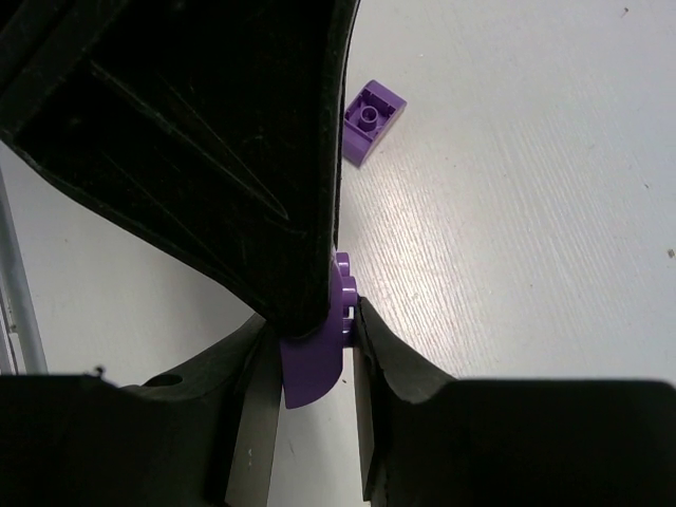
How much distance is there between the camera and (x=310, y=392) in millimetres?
133

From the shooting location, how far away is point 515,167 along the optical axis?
32.7 cm

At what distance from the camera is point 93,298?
0.313 m

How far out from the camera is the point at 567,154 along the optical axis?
32.9 centimetres

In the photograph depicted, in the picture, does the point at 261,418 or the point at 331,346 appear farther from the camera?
the point at 331,346

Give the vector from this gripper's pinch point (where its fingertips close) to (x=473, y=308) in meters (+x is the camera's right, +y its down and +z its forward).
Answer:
(0.109, 0.021, 0.163)

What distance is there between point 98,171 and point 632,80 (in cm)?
40.7

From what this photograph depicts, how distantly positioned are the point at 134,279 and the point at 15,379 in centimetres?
30.9

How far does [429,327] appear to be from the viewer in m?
0.311

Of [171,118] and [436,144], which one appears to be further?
[436,144]

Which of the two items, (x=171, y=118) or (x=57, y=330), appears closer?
(x=171, y=118)

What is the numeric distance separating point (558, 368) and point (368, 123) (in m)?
0.232

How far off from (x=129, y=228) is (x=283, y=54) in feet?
0.160

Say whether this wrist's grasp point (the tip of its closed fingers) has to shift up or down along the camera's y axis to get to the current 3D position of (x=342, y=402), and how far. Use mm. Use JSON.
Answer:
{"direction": "down", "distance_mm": 88}

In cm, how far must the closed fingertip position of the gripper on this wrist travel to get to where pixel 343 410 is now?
18.0

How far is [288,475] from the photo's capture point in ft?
0.972

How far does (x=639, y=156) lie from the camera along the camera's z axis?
12.94 inches

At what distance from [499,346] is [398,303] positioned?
8.2cm

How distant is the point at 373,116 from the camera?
0.318m

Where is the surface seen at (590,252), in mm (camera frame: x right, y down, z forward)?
(196, -5, 318)

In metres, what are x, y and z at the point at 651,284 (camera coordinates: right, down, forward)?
(0.241, 0.019, 0.315)

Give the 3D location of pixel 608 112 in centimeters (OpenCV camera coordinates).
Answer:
(22.1, -12.0, 33.4)

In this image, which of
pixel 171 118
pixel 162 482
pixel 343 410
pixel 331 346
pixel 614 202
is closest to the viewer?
pixel 162 482

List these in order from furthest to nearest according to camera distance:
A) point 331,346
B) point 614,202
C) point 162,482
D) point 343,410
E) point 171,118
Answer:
point 614,202
point 343,410
point 331,346
point 171,118
point 162,482

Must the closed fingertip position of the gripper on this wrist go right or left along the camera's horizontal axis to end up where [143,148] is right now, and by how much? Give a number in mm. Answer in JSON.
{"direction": "left", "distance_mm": 34}

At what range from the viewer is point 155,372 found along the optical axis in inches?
12.03

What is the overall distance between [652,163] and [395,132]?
208 millimetres
